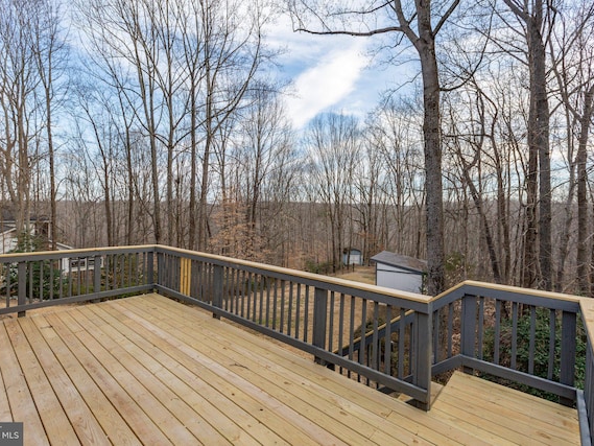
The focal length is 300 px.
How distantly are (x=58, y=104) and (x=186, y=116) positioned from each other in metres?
5.08

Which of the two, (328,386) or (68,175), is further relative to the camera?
(68,175)

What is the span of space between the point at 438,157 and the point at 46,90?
13301mm

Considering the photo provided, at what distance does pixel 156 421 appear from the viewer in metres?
2.00

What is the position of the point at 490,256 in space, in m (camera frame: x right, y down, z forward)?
(5.91, 1.03, 9.35)

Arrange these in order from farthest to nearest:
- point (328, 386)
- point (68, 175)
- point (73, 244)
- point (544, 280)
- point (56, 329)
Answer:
1. point (73, 244)
2. point (68, 175)
3. point (544, 280)
4. point (56, 329)
5. point (328, 386)

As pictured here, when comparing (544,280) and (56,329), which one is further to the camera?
(544,280)

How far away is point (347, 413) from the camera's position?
7.22 feet

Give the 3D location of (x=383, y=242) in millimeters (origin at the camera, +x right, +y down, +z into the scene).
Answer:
(6547, 1514, 22844)

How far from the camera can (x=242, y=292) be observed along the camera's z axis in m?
3.69

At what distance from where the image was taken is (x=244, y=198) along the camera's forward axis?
54.8ft

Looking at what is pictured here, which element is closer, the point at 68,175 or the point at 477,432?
the point at 477,432

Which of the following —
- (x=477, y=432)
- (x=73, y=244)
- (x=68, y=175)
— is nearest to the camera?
(x=477, y=432)

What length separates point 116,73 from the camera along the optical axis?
957 cm

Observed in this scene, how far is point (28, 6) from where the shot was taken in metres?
9.22

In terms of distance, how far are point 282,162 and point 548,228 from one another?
557 inches

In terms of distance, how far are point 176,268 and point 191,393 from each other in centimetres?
283

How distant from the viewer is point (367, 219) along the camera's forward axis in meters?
22.3

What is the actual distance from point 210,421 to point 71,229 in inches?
930

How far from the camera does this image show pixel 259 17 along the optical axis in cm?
894

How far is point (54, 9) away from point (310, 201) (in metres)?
17.3

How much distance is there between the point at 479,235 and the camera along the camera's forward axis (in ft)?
38.1

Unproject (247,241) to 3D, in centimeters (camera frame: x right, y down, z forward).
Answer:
(-259, 99, 1542)
